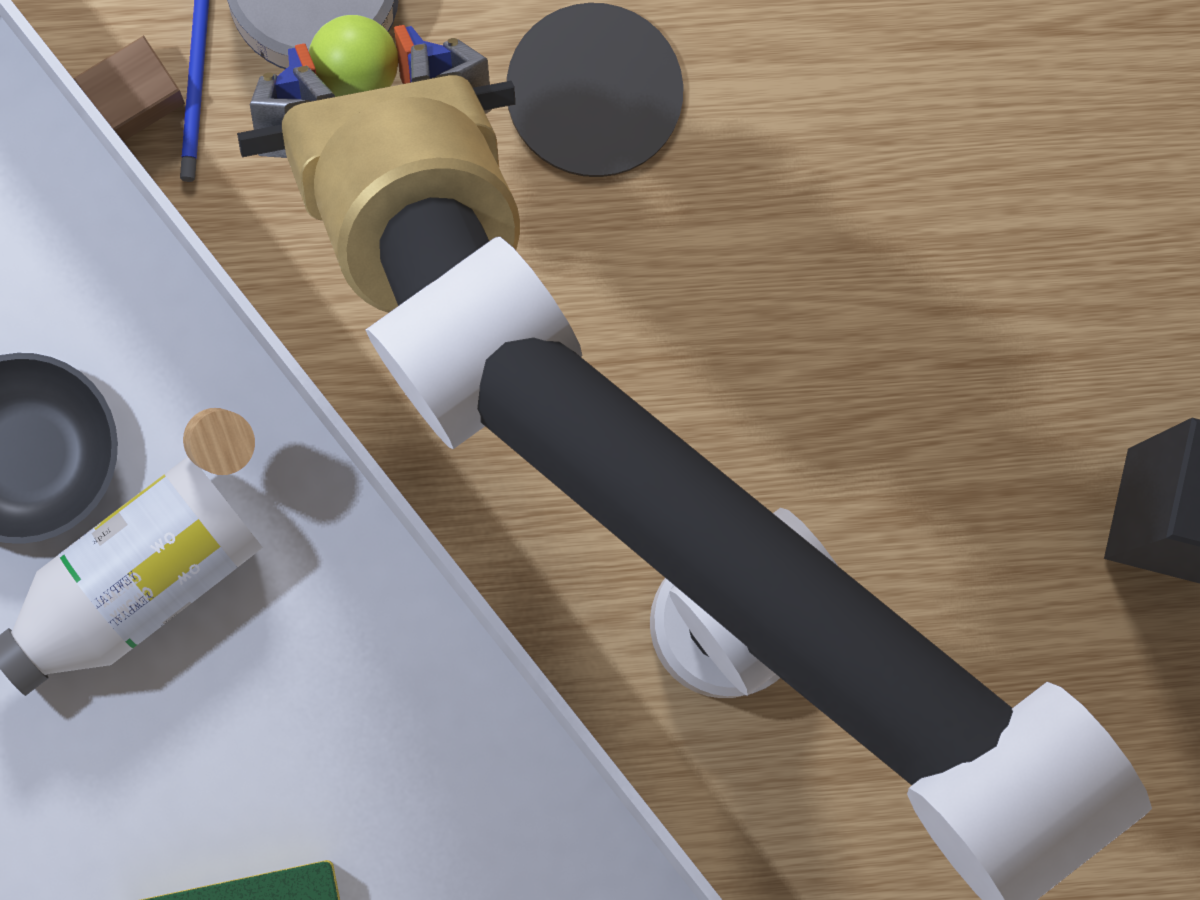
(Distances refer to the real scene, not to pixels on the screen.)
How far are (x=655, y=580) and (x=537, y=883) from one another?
157 millimetres

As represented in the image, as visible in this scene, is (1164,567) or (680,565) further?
(1164,567)

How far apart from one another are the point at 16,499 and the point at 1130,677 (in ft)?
1.803

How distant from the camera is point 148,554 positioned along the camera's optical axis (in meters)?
1.117

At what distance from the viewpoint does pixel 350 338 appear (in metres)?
1.196

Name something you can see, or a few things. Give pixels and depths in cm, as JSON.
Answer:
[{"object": "block", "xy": [131, 88], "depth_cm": 117.9}, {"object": "cylinder", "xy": [219, 441], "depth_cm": 111.0}]

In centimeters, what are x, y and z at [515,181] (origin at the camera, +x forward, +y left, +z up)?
(121.2, 4.2, 13.4)

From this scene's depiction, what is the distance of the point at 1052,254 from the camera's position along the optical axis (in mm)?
1224

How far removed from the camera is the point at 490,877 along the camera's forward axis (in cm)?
116.2

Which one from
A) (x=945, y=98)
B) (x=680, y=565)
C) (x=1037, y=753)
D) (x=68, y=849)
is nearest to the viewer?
(x=1037, y=753)

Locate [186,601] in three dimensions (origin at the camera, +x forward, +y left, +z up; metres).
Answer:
(1.136, 0.193, -0.071)

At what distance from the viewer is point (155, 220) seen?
1.195 meters

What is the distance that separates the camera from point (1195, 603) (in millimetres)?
1205

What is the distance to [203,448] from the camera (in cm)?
110.8

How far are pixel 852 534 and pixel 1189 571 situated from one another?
0.535ft

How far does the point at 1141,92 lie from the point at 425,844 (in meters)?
0.522

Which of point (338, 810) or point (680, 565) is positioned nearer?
point (680, 565)

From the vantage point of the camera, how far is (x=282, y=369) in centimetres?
116.9
